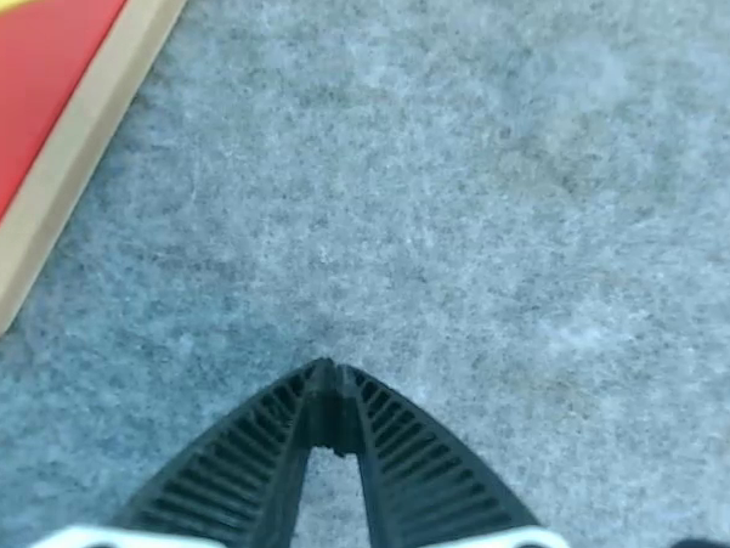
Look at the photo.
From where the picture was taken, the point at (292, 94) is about 154 millimetres away.
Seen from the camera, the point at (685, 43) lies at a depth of 155 millimetres.
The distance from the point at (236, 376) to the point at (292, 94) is 79 millimetres.
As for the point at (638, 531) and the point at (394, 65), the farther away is the point at (394, 65).
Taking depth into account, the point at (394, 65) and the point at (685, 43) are 83 millimetres apart.
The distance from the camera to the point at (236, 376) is 140 millimetres.
